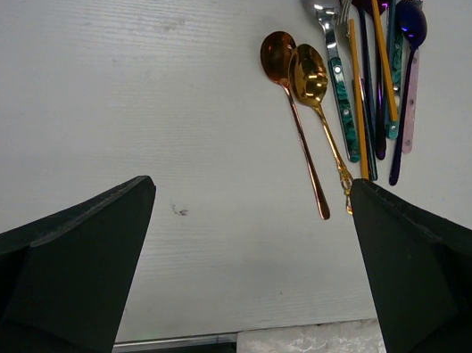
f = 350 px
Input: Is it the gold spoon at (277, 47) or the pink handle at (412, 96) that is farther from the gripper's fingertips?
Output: the pink handle
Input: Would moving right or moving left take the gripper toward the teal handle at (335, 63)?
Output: right
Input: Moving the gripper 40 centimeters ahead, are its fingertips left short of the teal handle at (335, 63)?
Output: nope
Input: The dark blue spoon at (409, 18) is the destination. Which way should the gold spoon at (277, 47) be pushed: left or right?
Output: right
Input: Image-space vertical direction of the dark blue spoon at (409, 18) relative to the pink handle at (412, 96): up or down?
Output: up
